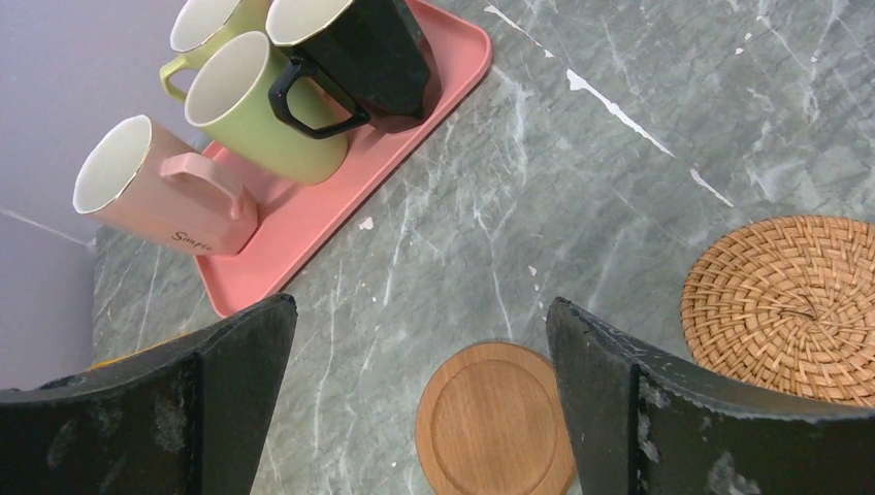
Question: Is the separation between the black cup and the tool tip below 10 cm?
Answer: no

Question: Is the separation between the wooden coaster at (493, 446) and the tool tip below 21 cm?
Answer: yes

Question: Is the separation between the woven coaster at (779, 288) and the tool tip below 30 cm?
Answer: yes

